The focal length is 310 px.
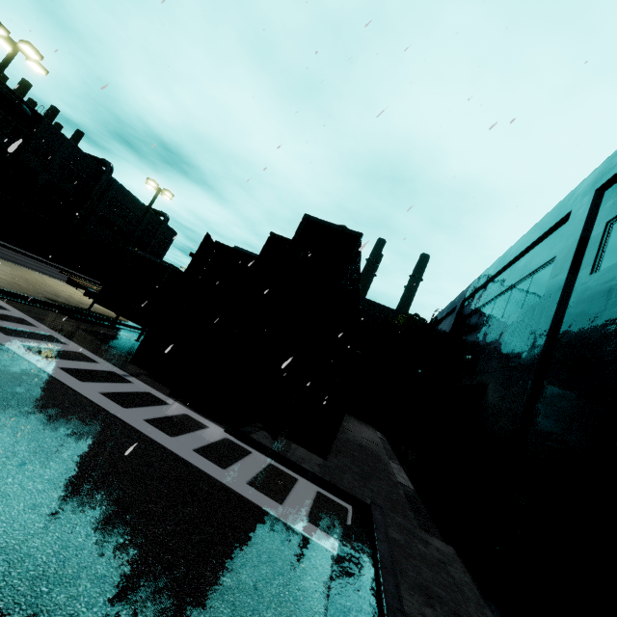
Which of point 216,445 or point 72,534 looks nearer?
point 72,534

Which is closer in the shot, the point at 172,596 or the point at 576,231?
the point at 172,596

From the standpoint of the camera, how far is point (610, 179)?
25.7ft

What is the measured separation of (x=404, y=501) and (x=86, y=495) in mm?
8806

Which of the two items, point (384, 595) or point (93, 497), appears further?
point (384, 595)

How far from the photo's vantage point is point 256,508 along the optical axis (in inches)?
223

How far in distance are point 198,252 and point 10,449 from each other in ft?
24.0

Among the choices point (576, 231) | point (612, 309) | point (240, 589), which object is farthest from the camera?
point (576, 231)

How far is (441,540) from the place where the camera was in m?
8.15

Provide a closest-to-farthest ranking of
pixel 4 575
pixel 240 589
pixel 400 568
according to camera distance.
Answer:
pixel 4 575 < pixel 240 589 < pixel 400 568

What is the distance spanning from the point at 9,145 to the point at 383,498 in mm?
49309

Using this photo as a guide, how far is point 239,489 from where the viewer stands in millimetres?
6051

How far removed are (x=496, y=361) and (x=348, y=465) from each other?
6190mm

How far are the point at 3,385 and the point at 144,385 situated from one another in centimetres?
406

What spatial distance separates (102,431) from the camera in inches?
227

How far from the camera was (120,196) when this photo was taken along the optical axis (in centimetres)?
4844

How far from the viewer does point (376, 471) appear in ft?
38.3

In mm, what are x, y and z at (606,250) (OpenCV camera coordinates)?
(7016, -1371, 7254)

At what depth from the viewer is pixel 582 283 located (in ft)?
24.3

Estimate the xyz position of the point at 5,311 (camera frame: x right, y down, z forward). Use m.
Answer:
(-10.13, 0.11, 10.30)

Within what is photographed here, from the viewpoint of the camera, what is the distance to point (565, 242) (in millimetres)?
8680

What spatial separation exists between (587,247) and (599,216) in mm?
894

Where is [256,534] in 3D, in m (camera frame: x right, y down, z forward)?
(-0.82, 3.59, 4.90)
